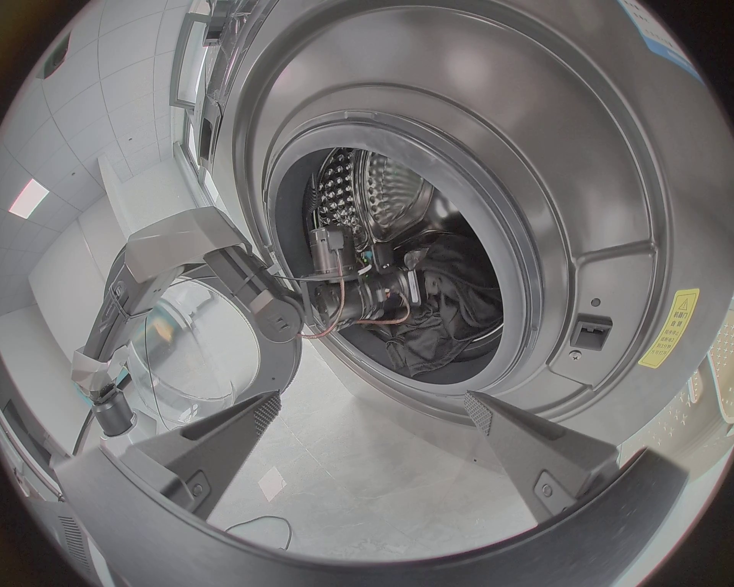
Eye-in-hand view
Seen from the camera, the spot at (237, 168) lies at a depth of 0.203 m.
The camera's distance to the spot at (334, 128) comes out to 0.098 m.
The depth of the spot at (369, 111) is 0.082 m.
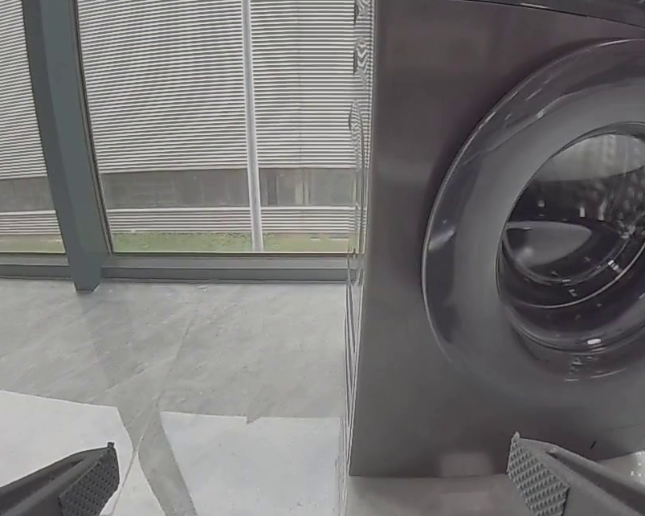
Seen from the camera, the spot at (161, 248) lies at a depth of 1.311 m.
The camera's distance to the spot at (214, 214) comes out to 1.260 m.
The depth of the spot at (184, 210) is 1.254 m.
